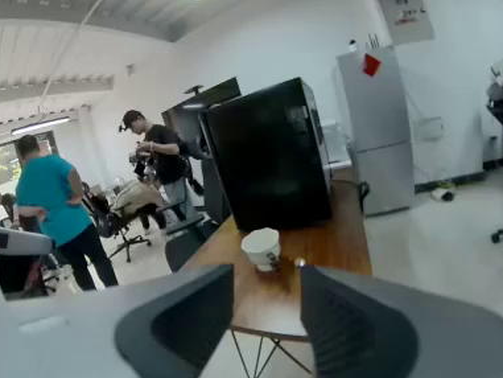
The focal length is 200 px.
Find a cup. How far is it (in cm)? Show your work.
Pixel: (259, 243)
Edge pixels: (258, 230), (265, 272)
Span in the image = √((265 - 258)² + (272 - 230)²) = 43 px
Actual span ≈ 11.7 cm
Depth = focal length · actual span / span in the image = 200 · 11.7 / 43 = 54.4 cm
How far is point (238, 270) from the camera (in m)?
0.539
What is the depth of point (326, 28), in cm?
176.4
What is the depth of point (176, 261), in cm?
118.1
